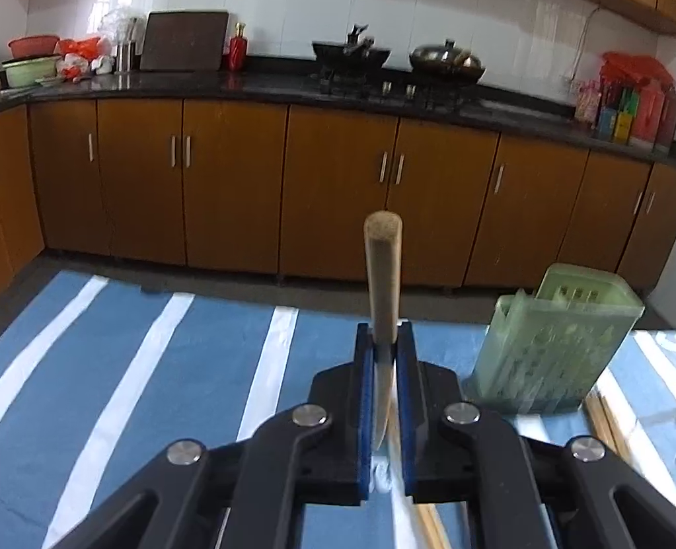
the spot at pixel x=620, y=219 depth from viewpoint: 1.47 m.
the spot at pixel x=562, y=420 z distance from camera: 0.36 m.
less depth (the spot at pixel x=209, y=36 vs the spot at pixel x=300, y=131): The spot at pixel x=300, y=131.
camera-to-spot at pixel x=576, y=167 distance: 1.36 m.
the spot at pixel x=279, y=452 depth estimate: 0.07 m.
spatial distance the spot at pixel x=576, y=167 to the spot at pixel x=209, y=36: 1.69 m.
